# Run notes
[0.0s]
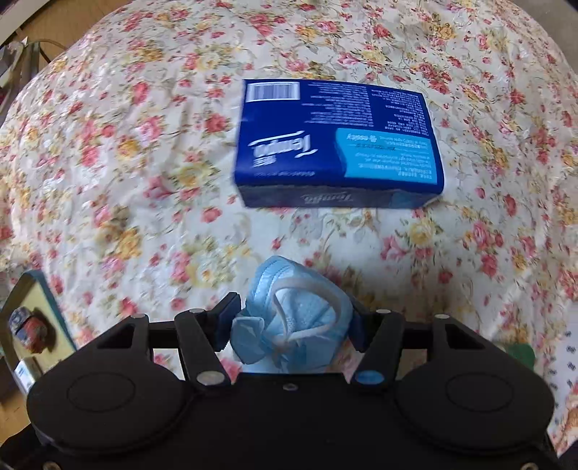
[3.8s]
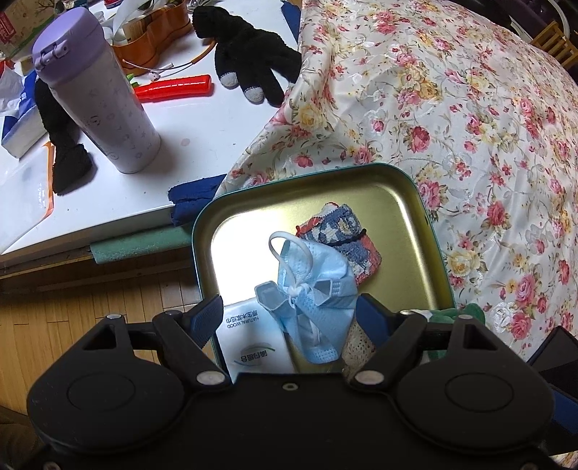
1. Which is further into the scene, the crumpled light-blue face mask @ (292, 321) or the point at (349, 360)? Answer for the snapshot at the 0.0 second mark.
point at (349, 360)
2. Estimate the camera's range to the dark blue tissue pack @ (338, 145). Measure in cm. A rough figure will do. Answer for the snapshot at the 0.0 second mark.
17
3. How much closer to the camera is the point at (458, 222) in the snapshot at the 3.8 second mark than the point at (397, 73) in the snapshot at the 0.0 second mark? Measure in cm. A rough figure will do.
5
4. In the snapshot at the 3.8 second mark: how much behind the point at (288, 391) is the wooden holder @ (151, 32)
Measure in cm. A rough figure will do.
20
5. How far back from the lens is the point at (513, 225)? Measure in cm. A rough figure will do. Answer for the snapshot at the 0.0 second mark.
23
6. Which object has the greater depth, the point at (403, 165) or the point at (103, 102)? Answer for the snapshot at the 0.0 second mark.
point at (103, 102)
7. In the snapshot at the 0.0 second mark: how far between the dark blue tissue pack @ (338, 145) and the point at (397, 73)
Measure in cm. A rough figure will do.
18
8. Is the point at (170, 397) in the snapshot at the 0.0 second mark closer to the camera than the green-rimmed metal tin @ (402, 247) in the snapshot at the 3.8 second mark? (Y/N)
Y
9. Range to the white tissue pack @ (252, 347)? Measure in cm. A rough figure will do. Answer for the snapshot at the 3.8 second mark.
19
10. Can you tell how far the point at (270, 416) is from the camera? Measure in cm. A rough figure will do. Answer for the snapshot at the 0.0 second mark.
5
